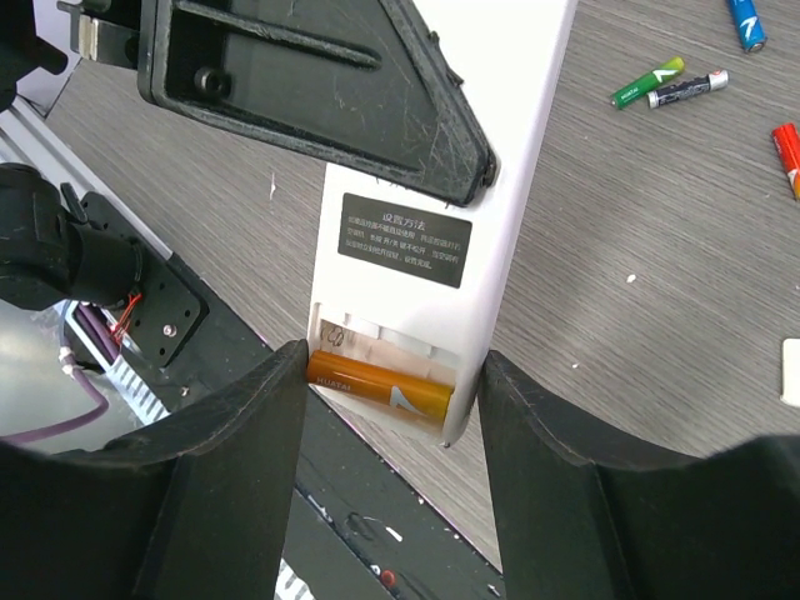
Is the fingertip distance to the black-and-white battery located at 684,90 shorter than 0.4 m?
yes

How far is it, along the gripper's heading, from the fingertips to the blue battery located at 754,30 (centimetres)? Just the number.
21.2

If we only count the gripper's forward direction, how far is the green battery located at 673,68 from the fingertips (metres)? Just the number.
0.210

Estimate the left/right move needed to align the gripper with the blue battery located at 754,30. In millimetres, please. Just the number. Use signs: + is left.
-202

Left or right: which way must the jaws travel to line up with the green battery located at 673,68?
right

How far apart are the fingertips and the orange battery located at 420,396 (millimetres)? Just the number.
23

